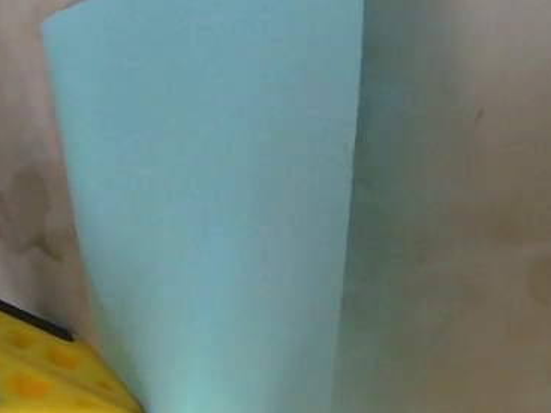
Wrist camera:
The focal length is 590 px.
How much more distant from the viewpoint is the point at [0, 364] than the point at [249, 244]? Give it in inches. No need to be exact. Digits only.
1

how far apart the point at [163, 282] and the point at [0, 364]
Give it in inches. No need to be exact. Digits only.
2

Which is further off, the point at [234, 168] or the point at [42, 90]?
point at [42, 90]

